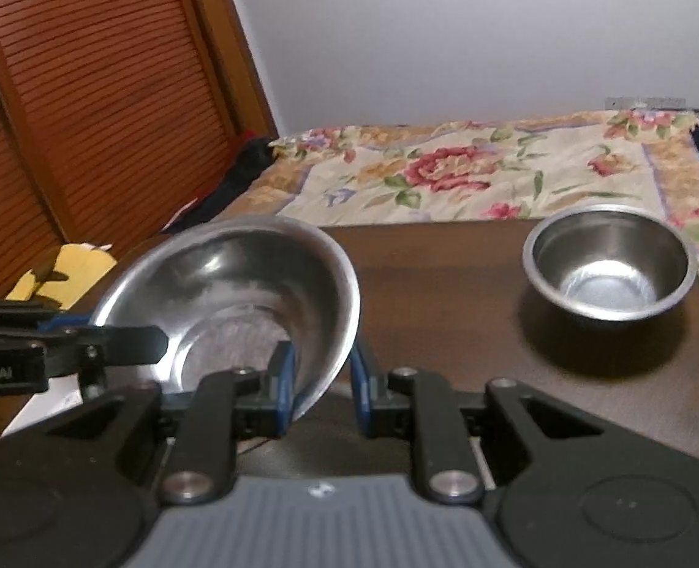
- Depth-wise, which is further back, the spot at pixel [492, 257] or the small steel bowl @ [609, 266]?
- The spot at pixel [492, 257].
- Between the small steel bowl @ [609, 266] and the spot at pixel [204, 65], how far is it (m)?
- Roughly 1.336 meters.
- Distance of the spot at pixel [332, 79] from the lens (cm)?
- Roughly 214.0 centimeters.
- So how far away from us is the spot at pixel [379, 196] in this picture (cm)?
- Roughly 112.0 centimeters.
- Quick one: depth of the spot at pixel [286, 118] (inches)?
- Roughly 94.1 inches.
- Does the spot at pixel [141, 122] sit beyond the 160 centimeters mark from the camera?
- Nope.
